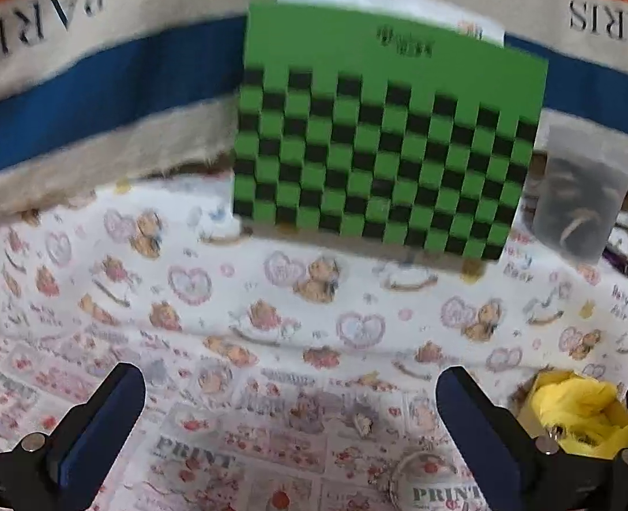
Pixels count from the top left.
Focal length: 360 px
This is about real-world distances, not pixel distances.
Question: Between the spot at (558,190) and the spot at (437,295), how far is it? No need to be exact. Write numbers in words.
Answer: Fifteen centimetres

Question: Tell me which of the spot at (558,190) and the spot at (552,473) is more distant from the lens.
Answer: The spot at (558,190)

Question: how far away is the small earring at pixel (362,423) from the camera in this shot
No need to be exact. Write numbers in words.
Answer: Twenty-five centimetres

